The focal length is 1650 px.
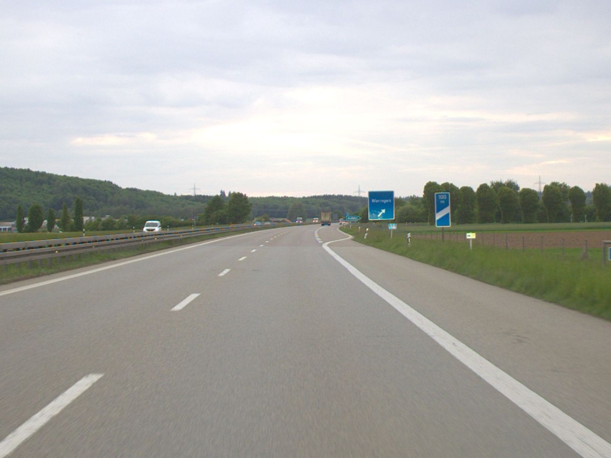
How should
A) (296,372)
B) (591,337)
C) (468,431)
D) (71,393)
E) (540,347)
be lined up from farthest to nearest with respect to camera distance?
(591,337)
(540,347)
(296,372)
(71,393)
(468,431)

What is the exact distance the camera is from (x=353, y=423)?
12.1 meters

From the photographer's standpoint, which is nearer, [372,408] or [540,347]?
[372,408]

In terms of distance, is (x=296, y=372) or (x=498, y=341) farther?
(x=498, y=341)

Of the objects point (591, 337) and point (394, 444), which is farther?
point (591, 337)

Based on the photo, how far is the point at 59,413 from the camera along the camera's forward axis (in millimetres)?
12516

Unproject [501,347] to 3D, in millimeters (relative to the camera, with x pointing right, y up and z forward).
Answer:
(2294, -1377, 19314)

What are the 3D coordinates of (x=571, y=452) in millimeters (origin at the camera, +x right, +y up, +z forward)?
(1724, -1445, 10715)

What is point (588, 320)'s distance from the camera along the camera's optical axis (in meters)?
24.8

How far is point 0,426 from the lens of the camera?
11712 millimetres

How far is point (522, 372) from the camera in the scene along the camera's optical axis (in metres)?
16.3

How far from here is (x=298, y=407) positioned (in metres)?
13.1

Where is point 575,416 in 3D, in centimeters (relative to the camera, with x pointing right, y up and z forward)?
(206, -143, 1260)

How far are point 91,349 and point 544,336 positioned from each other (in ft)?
19.8

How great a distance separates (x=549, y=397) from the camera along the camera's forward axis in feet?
45.6

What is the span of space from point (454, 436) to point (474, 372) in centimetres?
488

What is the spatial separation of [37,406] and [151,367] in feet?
11.6

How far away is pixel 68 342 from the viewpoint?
19314 millimetres

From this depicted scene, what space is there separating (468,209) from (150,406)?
59928 mm

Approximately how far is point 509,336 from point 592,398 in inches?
282

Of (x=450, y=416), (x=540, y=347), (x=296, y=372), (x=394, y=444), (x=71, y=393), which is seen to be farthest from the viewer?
(x=540, y=347)

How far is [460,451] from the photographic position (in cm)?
1070

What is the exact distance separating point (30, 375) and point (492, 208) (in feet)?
150
